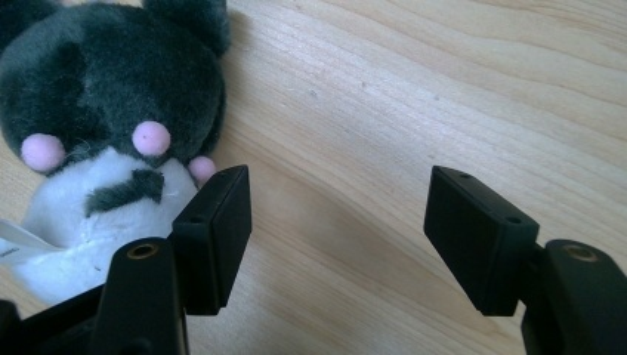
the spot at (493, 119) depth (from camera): 0.142 m
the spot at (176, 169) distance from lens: 0.103 m
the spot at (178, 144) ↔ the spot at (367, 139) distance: 0.077 m
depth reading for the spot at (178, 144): 0.104 m
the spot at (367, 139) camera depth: 0.140 m
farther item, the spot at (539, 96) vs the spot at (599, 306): The spot at (539, 96)
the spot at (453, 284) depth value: 0.135 m
